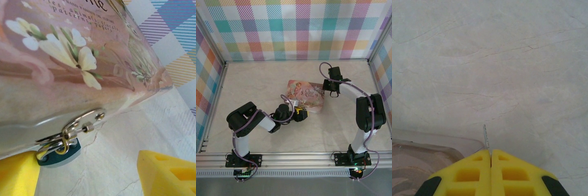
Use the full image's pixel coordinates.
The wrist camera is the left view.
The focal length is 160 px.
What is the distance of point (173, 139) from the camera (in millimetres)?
317

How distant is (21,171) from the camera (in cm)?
6.7

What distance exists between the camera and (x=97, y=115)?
0.07 m

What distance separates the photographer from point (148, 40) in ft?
1.95

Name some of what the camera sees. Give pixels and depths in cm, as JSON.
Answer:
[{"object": "pink illustrated tin", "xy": [40, 61], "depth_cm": 4.7}]

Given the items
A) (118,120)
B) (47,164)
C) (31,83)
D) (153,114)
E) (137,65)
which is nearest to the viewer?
(31,83)

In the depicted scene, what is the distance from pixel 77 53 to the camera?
0.06 metres

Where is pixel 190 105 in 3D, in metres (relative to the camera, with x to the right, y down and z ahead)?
(0.324, 0.027, 0.582)

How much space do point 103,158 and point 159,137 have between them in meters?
0.15

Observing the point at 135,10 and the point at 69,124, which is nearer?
the point at 69,124

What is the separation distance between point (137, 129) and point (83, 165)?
12.0 centimetres

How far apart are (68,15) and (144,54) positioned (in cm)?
7.4

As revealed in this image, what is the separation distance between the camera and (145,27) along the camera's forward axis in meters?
0.59

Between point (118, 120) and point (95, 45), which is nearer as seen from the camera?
point (95, 45)

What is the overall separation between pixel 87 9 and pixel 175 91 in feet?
1.58

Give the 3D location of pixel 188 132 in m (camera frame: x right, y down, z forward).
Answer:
(0.222, 0.086, 0.406)

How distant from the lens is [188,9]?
0.52 meters

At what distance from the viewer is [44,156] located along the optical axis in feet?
0.27
